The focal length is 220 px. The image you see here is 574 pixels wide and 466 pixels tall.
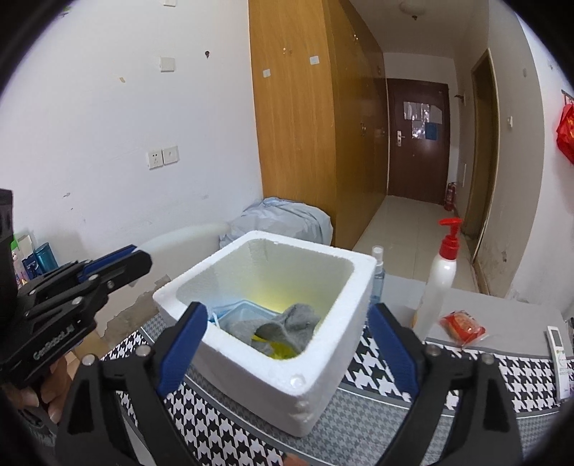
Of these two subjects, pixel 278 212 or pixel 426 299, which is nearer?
pixel 426 299

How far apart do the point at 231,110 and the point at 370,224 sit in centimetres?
193.6

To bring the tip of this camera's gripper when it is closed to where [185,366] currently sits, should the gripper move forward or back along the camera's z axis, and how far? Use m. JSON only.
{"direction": "back", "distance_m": 0.053}

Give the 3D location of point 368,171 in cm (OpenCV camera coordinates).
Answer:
(84.0, -74.4, 207.3)

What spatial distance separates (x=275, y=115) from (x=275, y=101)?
0.103 m

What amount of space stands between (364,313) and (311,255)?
0.303 feet

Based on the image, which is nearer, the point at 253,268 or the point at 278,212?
the point at 253,268

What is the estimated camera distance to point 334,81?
1031 mm

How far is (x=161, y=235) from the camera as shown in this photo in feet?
3.359

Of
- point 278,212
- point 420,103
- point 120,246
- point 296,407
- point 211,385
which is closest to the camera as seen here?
point 296,407

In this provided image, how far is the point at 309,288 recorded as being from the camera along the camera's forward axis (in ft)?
0.923

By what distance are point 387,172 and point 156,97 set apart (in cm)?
346.6

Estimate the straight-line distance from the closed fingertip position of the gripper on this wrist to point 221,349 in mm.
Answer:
61

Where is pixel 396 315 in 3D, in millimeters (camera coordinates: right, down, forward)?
(195, 128, 346)

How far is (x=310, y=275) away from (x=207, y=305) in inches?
5.14

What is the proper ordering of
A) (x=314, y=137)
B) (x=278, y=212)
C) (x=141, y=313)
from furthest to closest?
(x=278, y=212) > (x=314, y=137) > (x=141, y=313)

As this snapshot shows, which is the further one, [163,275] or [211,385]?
[163,275]

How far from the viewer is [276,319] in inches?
9.80

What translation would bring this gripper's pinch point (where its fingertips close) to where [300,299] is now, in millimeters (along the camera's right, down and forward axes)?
(17, 42, 172)

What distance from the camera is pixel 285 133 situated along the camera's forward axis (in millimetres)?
1338

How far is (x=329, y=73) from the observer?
98.9 cm

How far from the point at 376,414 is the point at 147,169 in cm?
118.6

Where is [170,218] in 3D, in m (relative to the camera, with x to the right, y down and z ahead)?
(-0.621, -0.134, 1.049)

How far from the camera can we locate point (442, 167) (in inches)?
106.97

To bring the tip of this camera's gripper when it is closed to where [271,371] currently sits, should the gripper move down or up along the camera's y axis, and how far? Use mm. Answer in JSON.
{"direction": "down", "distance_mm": 44}

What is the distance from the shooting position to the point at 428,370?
2.29 inches

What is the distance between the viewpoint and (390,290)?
40.5cm
